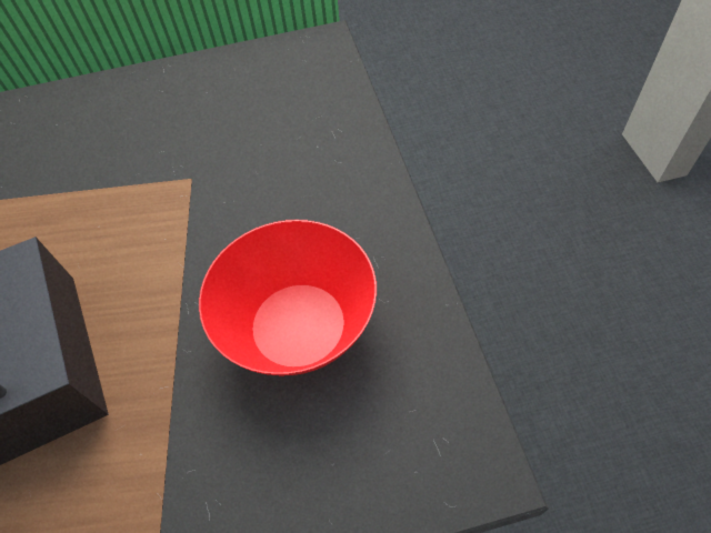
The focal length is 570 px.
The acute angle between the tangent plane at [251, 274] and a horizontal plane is 61°.
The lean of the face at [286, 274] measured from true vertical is 33°.
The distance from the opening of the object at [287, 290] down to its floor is 2.3 inches.
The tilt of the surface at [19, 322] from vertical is 90°.
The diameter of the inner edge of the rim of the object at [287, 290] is 5.5 inches.
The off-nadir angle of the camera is 33°.
